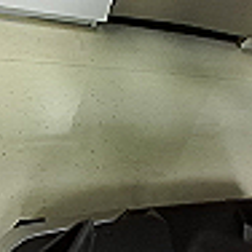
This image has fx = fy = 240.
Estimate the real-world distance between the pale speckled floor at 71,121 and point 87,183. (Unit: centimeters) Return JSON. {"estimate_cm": 18.2}
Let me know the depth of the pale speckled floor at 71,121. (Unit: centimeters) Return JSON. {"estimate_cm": 70.1}
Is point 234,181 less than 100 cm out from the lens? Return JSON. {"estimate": true}
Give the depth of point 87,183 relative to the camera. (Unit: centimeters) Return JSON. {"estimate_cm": 64.7}
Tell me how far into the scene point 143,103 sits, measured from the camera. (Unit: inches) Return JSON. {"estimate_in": 31.6}
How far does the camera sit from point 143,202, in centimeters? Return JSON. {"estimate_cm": 67.5}
